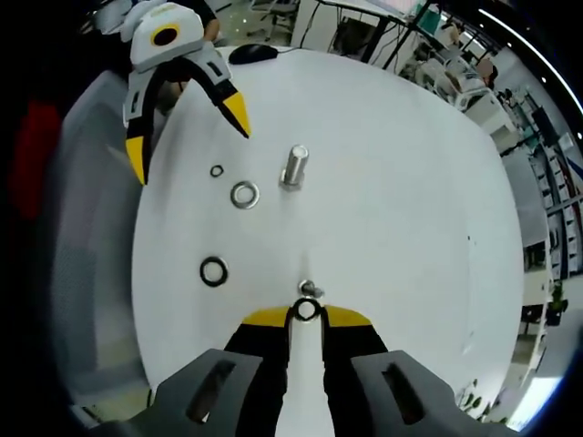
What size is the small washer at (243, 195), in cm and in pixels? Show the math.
True span ≈ 3.5 cm
Edges: (230, 195), (259, 195)
Apparent span = 259 - 230 = 29 px
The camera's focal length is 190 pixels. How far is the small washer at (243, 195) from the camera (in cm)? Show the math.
Depth = focal length * true span / apparent span = 190 * 3.5 / 29 = 22.9 cm
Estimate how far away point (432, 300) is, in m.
0.239
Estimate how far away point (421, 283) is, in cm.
24.3
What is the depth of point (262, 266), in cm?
21.3
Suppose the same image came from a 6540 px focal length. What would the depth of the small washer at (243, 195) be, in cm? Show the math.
Depth = focal length * true span / apparent span = 6540 * 3.5 / 29 = 789.3 cm
